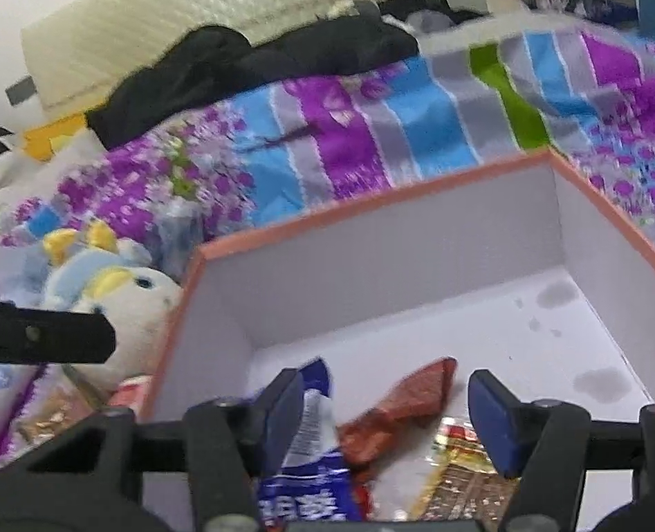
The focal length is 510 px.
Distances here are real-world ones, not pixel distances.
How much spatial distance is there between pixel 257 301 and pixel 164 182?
0.321 meters

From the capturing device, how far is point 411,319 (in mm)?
441

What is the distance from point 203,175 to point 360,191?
8.29 inches

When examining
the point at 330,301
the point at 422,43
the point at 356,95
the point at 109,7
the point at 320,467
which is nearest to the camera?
the point at 320,467

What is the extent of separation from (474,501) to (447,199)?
9.12 inches

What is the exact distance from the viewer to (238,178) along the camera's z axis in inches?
26.26

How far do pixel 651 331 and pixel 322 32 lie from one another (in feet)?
2.897

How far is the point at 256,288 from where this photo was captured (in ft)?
1.444

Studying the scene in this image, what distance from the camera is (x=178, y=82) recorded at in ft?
3.047

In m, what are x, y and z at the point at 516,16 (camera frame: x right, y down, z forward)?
(0.399, -0.545, 0.967)

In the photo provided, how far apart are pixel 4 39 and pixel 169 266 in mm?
1934

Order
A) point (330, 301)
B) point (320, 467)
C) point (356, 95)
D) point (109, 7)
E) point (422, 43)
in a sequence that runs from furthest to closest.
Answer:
1. point (109, 7)
2. point (422, 43)
3. point (356, 95)
4. point (330, 301)
5. point (320, 467)

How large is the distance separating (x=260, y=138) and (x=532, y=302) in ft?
1.476

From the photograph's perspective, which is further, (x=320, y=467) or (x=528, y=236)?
(x=528, y=236)

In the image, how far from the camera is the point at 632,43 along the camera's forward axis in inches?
26.03

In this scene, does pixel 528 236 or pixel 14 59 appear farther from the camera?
pixel 14 59

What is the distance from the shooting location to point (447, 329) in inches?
16.47

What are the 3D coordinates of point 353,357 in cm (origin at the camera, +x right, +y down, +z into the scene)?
(2.1, 7.7, 43.0)

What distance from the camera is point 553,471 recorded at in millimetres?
67

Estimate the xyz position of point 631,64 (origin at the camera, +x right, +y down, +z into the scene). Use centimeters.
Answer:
(43.7, -29.7, 61.3)

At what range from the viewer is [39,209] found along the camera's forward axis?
0.767m

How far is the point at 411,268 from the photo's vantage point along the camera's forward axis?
1.414 ft

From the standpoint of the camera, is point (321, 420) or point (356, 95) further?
point (356, 95)
